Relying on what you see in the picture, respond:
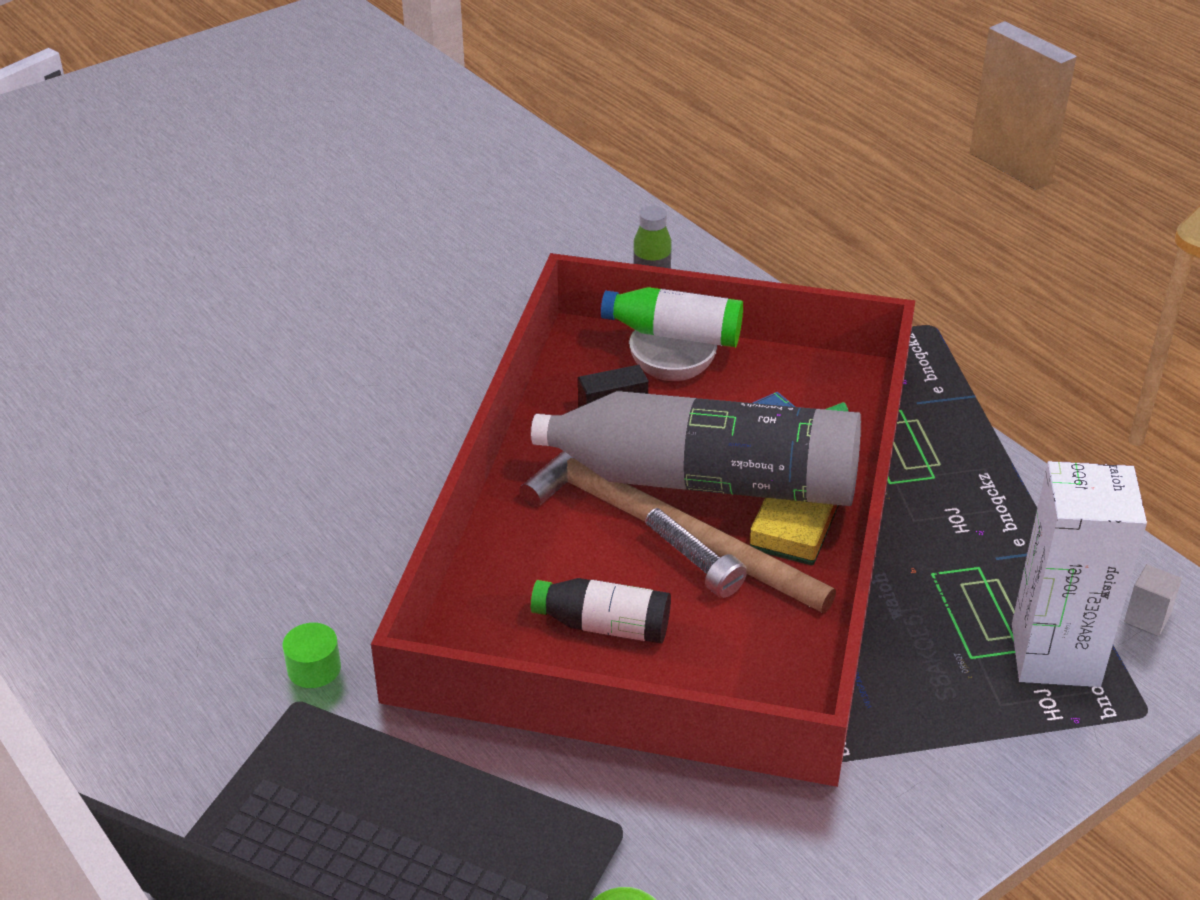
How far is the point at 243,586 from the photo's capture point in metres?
1.583

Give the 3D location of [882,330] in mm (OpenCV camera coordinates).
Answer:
(303, -128, 1818)

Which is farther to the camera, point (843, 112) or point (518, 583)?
point (843, 112)

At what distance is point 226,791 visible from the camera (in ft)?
4.549

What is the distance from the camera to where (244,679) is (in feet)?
4.904

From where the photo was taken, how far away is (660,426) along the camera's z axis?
1.586 metres

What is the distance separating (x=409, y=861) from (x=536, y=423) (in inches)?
18.64

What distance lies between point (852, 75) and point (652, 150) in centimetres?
62.4

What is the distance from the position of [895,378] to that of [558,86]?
2679 millimetres

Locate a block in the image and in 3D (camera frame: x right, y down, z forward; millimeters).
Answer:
[1152,599], at (492, 133, 1509)

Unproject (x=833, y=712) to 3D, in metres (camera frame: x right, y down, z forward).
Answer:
(0.201, 0.226, 1.459)

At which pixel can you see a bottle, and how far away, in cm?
(676, 315), 177.5 cm

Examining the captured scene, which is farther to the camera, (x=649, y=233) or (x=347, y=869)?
(x=649, y=233)

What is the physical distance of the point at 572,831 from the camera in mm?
1355

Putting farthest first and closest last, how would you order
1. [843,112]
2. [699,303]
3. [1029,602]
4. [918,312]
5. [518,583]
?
[843,112]
[918,312]
[699,303]
[518,583]
[1029,602]

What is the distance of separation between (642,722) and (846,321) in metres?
0.597

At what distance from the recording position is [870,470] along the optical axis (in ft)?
5.572

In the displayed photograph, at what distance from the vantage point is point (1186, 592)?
1.571m

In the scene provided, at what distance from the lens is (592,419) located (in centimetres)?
160.9
